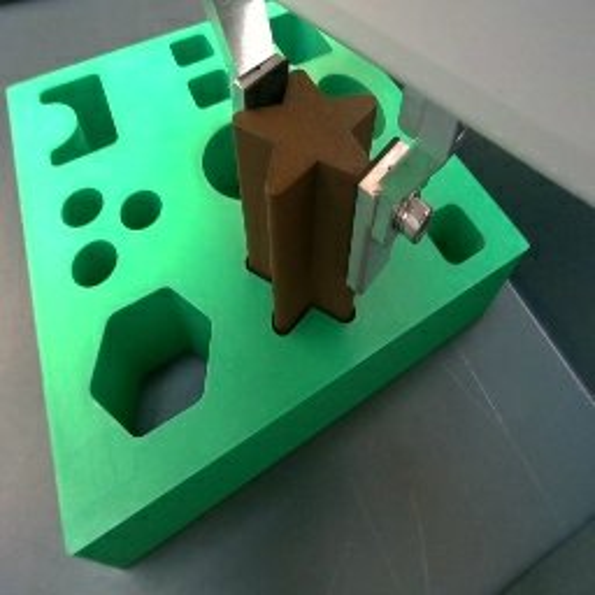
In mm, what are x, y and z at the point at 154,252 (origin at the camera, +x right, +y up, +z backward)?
(-65, 16, -172)

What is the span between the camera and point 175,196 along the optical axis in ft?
0.617

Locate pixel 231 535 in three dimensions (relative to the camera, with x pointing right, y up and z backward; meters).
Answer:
(-0.028, -0.084, -0.169)

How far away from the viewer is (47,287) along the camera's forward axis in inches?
6.41

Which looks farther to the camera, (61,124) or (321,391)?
(61,124)

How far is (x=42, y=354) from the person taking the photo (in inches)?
5.84

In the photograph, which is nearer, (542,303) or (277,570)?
(277,570)

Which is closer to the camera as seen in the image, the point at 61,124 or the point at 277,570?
the point at 277,570

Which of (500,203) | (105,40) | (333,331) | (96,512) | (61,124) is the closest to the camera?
(96,512)

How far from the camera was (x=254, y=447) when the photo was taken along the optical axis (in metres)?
0.145

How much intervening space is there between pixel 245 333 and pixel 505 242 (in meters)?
0.137

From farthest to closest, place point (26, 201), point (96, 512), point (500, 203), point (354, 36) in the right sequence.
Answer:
1. point (500, 203)
2. point (26, 201)
3. point (96, 512)
4. point (354, 36)

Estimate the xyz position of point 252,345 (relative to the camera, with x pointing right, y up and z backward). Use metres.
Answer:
(-0.016, -0.015, -0.152)

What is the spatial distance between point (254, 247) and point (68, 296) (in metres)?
0.085

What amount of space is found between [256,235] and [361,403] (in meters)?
0.093

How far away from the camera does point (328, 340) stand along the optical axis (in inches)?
6.06

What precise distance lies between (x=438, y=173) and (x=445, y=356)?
79 millimetres

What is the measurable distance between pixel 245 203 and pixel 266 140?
0.028 meters

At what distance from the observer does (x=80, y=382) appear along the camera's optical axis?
144 millimetres

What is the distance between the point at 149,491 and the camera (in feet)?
0.417

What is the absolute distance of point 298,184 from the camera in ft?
0.377

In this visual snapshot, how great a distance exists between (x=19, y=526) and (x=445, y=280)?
0.715 feet

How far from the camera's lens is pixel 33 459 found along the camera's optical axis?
0.181 m
